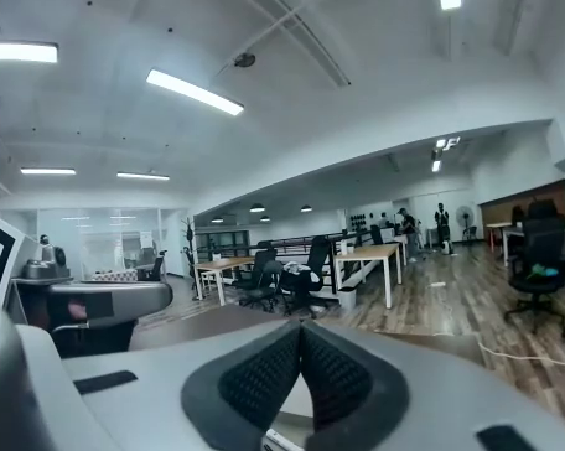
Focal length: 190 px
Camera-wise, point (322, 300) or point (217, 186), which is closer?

Point (322, 300)

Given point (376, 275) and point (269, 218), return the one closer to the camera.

Point (376, 275)

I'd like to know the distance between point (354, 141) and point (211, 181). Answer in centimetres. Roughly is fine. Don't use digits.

Three hundred seventy-two centimetres

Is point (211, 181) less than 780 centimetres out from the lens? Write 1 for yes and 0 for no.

1

